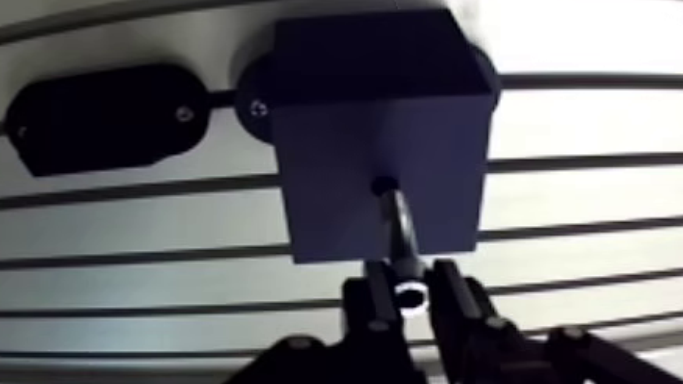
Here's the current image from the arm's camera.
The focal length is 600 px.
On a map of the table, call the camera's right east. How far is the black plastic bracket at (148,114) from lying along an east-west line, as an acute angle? 2 degrees
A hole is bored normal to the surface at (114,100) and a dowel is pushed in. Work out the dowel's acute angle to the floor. 61 degrees
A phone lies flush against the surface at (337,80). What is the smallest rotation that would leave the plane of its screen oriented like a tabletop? 89 degrees
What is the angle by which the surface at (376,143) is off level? 1 degree
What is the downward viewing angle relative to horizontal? 49 degrees
